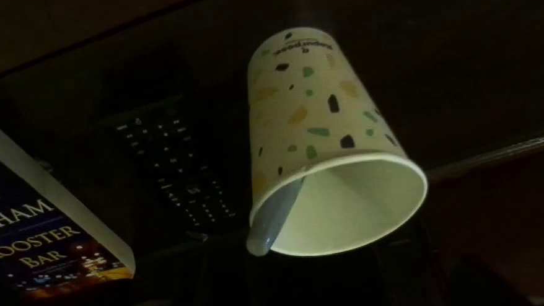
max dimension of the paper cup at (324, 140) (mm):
125
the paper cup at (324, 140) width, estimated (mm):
75
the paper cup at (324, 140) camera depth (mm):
204
